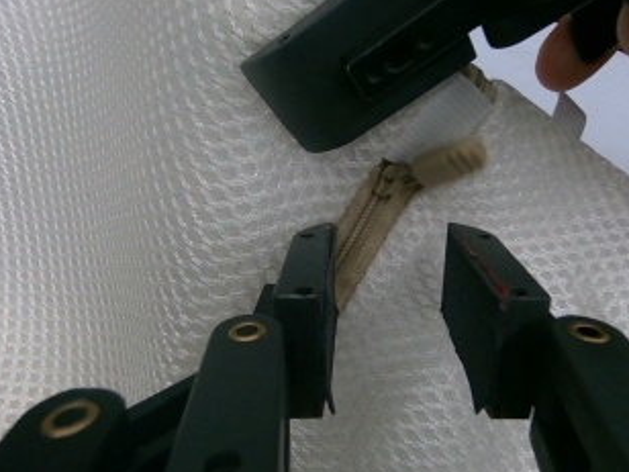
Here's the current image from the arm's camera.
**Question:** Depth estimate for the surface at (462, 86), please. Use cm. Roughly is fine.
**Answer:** I'd estimate 11 cm.

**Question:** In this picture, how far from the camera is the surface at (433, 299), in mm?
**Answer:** That's 120 mm.

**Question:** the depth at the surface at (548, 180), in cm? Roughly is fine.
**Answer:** About 11 cm from the camera.

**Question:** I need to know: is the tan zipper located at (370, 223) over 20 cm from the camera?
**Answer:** No.

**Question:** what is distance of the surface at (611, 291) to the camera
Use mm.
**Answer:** Depth: 113 mm.

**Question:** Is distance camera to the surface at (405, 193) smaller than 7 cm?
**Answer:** No.

